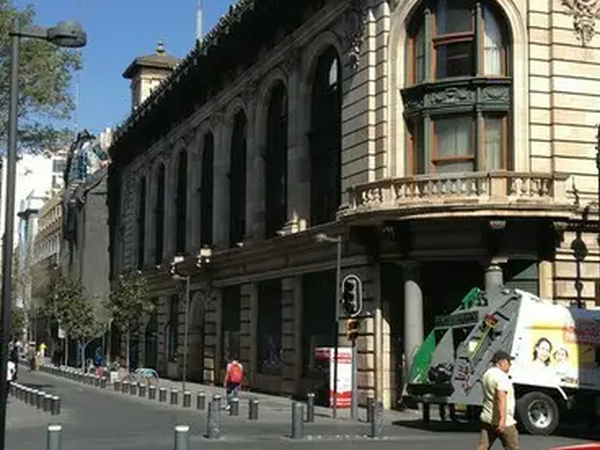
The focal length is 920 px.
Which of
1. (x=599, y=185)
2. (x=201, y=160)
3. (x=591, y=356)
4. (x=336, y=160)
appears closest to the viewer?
(x=591, y=356)

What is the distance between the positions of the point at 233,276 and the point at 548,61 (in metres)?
19.4

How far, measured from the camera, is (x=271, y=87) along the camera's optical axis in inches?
1581

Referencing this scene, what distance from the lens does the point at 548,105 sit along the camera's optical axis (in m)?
28.8

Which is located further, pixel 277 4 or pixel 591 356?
pixel 277 4

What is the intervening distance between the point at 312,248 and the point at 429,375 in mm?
12127

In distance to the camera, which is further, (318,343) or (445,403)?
(318,343)

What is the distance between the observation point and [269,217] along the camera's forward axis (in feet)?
134

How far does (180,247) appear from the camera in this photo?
55.1 m

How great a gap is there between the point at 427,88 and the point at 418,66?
4.10 feet

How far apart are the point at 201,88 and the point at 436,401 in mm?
30387

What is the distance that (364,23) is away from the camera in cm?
3138

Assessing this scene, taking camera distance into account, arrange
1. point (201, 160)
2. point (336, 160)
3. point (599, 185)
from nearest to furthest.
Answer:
point (599, 185) < point (336, 160) < point (201, 160)

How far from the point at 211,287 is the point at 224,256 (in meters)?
3.09

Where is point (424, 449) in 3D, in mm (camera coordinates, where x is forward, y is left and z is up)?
(18268, -2447, -4407)

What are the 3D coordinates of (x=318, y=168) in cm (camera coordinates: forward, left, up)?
(3624, -73, 220)

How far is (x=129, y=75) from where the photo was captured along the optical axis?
248 ft

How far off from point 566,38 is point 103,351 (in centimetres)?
5177

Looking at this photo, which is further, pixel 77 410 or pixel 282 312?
pixel 282 312

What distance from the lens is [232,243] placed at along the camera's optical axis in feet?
149

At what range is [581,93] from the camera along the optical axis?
95.6ft

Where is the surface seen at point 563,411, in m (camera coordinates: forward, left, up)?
(22.79, -6.41, -4.55)

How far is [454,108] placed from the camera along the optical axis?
29.2 meters
